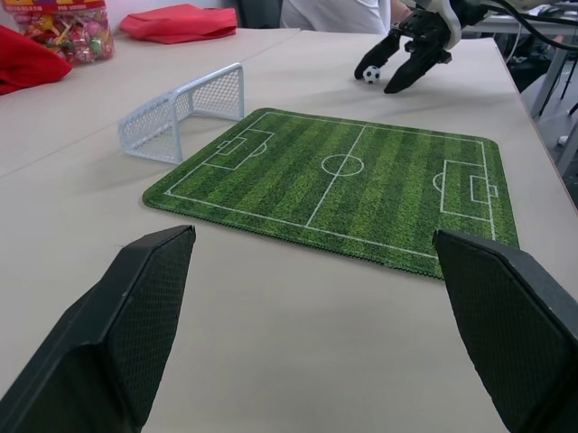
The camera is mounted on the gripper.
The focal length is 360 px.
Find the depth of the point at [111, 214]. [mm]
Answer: That's 236 millimeters.
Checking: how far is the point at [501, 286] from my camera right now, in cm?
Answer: 7 centimeters, roughly.
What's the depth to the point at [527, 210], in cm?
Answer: 23 centimeters, roughly.
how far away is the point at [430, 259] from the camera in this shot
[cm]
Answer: It's 19 centimeters away.
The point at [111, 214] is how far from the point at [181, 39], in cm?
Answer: Somewhere around 68 centimeters.
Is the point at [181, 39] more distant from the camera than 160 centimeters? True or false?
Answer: false
